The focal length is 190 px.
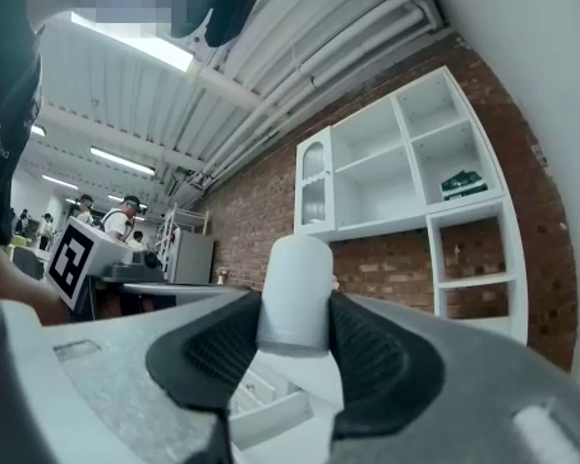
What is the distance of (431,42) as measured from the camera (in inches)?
33.10

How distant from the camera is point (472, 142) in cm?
61.4

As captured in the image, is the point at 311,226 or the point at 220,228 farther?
the point at 220,228

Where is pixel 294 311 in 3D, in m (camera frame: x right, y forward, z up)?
(0.002, 0.106, -0.044)

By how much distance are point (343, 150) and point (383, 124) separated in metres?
0.309

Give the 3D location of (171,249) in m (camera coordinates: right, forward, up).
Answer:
(-1.836, 2.819, -0.327)

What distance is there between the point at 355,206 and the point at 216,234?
8.749 ft

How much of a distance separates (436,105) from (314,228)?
3.261 ft

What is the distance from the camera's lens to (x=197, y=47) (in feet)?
4.286

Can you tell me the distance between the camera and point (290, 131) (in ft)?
6.874

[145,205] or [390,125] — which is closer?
[390,125]

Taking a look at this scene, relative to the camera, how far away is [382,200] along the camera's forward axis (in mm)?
1042

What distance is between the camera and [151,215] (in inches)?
199.88

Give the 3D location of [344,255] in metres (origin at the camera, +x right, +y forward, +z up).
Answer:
(0.358, 1.275, -0.158)

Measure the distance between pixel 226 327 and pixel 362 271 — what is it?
3.890 feet

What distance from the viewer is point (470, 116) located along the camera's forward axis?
50.0cm

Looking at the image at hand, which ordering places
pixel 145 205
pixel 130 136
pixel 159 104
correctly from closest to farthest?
pixel 159 104 → pixel 130 136 → pixel 145 205

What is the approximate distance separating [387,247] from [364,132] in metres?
0.739

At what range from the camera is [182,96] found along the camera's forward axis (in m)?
1.972

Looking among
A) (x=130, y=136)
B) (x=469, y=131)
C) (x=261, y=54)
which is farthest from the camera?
(x=130, y=136)

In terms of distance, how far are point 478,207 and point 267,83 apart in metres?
2.269

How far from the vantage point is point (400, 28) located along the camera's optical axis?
0.769m

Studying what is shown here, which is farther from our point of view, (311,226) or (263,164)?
(263,164)
